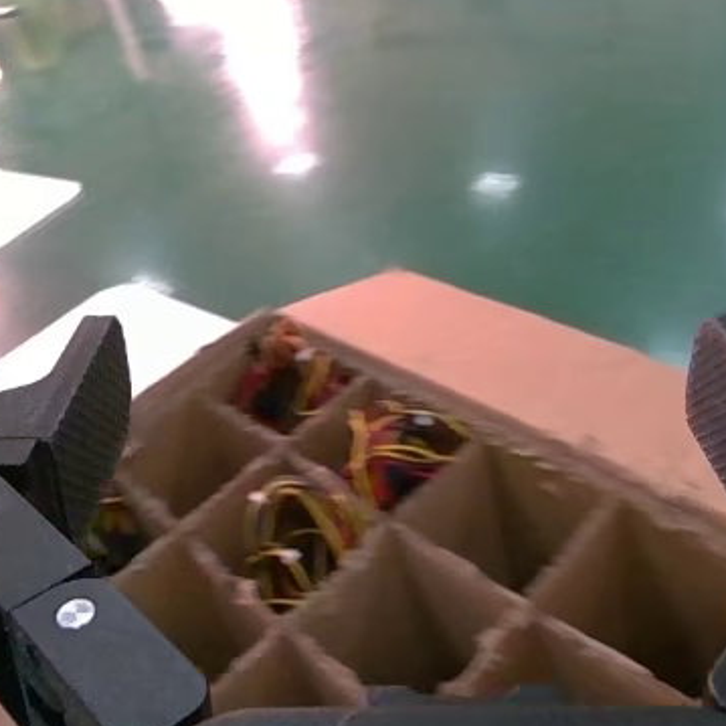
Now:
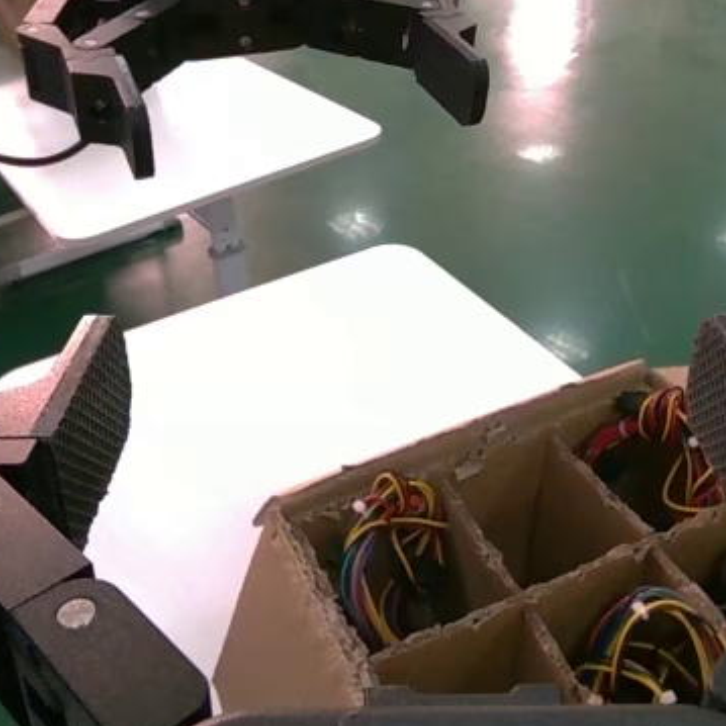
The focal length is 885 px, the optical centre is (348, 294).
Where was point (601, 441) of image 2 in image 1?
[249, 385]
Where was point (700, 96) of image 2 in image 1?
[402, 72]
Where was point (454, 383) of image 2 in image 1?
hidden
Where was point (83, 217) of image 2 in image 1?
out of view
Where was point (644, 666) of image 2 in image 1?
[287, 550]
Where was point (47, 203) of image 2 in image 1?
out of view
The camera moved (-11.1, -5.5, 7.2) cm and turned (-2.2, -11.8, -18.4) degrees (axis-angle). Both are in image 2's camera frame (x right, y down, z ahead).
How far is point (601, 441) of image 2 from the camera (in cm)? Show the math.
In image 1: (249, 385)
Lens distortion: small
Corrected for the turn = (249, 385) rotated by (2.2, 11.8, 18.4) degrees = (411, 344)
Disparity in x = 411 − 601 = -190 px
Pixels from centre = 411 − 348 = 63 px
Depth = (focal length × move right − pixels from centre × move ahead) ÷ disparity = (885 × (-11.1) − 63 × 7.2) ÷ (-190) = (-9823.5 − 453.6) ÷ (-190) = -10277.1 ÷ (-190) = 54.1 cm
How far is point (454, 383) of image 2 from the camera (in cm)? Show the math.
In image 1: hidden, so can't triangulate
Estimated depth ≈ 102.6 cm
